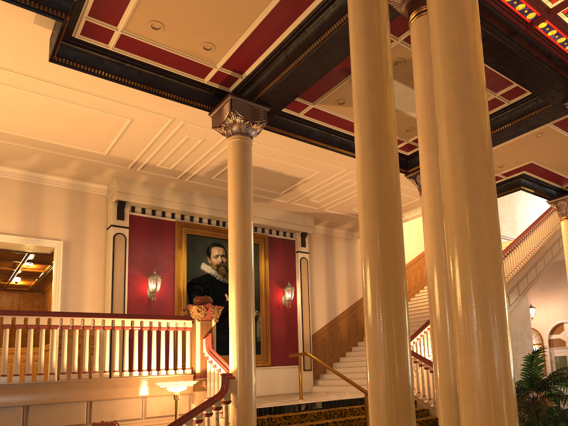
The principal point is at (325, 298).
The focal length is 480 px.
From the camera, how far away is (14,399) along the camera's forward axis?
5.83 meters

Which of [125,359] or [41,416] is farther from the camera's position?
[125,359]

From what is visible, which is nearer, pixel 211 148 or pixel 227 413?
pixel 227 413

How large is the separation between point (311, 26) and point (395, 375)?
450cm

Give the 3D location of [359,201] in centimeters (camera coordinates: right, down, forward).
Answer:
(29, -78, 388)

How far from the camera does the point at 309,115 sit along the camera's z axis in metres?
7.90

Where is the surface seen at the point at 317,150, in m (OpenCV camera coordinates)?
(-0.14, -2.90, 9.41)

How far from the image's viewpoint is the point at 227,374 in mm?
6307

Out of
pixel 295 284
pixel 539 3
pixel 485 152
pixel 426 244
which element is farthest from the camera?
pixel 295 284

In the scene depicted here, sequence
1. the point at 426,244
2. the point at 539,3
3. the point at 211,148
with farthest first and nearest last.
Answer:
the point at 211,148, the point at 539,3, the point at 426,244

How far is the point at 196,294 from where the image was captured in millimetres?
11323

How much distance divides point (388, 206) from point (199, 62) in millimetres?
4199

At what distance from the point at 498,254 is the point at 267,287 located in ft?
32.3

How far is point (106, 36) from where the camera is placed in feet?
19.2

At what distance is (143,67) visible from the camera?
6411mm

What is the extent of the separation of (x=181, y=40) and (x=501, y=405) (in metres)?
5.73

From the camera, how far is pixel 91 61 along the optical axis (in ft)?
19.9

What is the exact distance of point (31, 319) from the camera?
6070mm

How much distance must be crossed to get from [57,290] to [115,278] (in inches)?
43.2

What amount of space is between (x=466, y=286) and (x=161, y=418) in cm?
536

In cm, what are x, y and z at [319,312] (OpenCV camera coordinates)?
(-6, 38, 1390)

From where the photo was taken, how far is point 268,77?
6.61m

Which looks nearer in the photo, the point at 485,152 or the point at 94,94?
the point at 485,152
